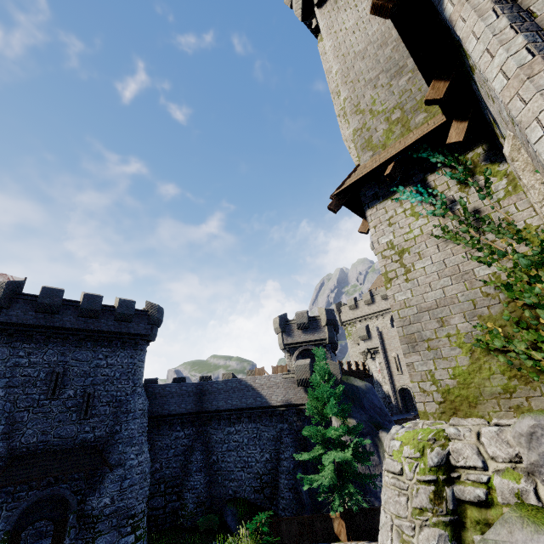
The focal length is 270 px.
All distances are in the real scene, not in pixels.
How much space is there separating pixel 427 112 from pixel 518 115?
4936 mm

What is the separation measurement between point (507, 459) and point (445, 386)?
51.7 inches

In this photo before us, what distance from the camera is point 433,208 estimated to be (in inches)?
237

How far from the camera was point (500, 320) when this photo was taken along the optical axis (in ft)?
15.6

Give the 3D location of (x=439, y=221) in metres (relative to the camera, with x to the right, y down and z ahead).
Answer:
(3.61, -1.09, 5.89)

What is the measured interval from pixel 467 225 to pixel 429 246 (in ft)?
2.59

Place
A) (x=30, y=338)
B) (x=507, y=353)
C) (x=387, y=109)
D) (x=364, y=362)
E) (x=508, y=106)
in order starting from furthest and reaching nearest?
(x=364, y=362) > (x=30, y=338) > (x=387, y=109) > (x=507, y=353) > (x=508, y=106)

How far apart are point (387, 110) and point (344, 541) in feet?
65.4

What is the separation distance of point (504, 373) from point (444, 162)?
4430mm

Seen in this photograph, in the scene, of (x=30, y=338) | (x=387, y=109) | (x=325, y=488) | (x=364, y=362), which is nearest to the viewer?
(x=387, y=109)

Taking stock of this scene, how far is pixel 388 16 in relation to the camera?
3.62 m

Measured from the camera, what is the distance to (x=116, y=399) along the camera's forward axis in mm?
20969

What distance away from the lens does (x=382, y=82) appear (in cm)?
797

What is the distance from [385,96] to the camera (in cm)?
779

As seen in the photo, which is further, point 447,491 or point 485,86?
point 447,491

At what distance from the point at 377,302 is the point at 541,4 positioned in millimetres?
44252

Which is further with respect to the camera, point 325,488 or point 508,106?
point 325,488

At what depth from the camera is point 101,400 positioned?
20297 millimetres

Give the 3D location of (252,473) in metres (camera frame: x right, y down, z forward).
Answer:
(-1.67, 16.87, 22.73)

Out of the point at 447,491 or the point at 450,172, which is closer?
the point at 447,491

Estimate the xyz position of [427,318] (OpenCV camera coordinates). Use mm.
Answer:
(3210, 953, 5598)

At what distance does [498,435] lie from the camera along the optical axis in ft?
13.7

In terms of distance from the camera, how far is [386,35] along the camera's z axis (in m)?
8.31
